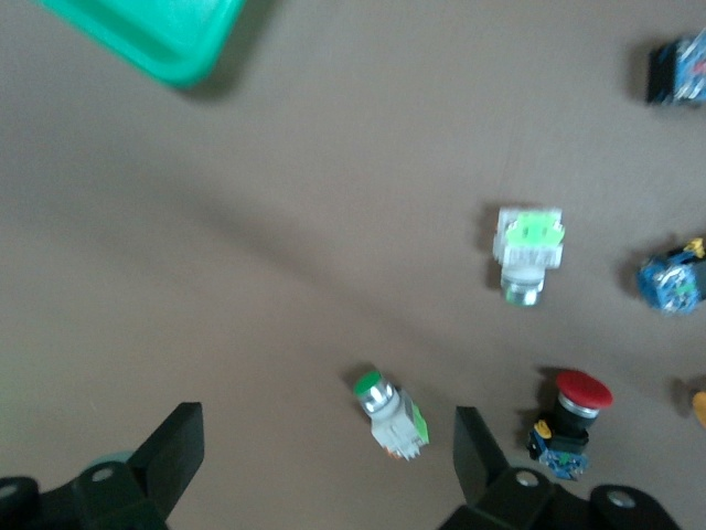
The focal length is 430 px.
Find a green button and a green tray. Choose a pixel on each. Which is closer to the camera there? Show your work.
Green button: pixel (391, 411), depth: about 31.0 cm
Green tray: pixel (154, 32), depth: about 26.9 cm
Depths: 26.9 < 31.0
Closer to the camera: green tray
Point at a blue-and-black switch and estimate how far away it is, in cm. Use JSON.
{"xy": [680, 73], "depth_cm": 23.8}
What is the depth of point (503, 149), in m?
0.282
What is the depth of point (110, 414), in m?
0.361
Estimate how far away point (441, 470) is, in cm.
36.2
